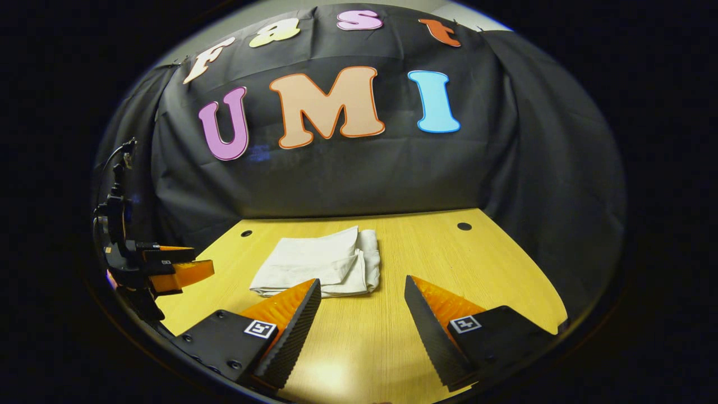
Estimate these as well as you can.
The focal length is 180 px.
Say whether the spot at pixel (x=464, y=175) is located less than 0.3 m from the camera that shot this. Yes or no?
No
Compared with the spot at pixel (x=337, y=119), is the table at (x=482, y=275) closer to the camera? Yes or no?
Yes
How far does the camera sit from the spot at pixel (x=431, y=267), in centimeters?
41.8
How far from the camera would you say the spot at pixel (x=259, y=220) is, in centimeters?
77.3
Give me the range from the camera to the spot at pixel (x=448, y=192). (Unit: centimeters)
64.4
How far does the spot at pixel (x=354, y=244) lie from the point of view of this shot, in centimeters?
44.3
